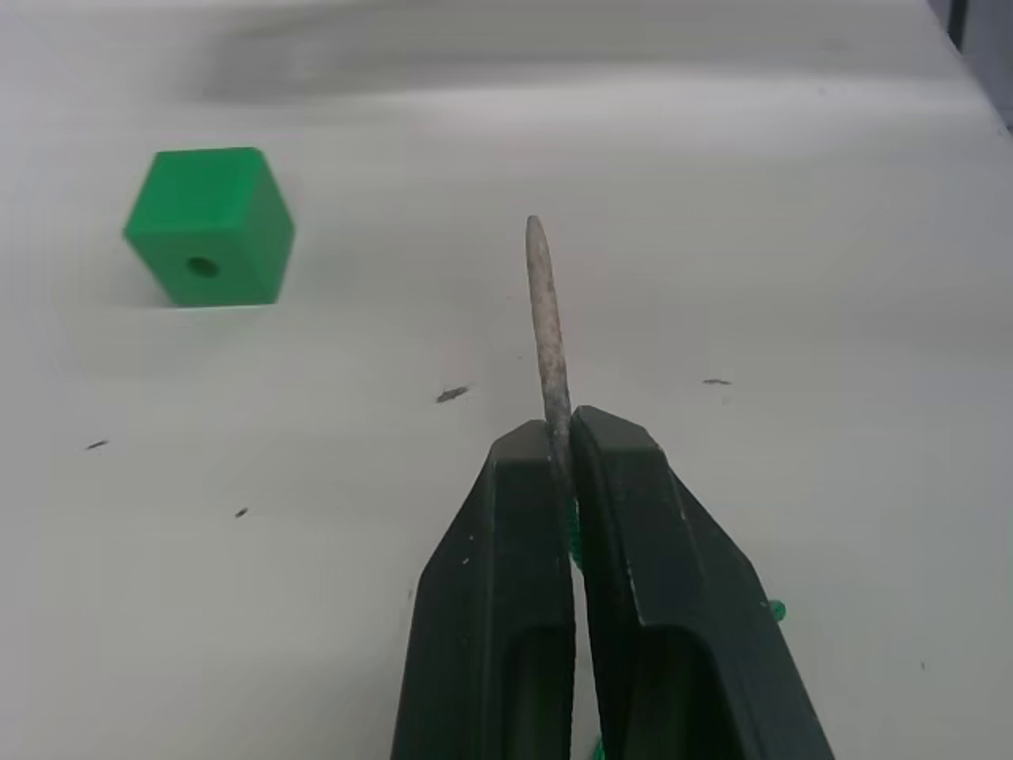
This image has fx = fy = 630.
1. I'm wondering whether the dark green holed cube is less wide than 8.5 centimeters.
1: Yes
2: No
1: Yes
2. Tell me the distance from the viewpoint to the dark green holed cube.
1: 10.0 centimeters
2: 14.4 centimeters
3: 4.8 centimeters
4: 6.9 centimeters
2: 14.4 centimeters
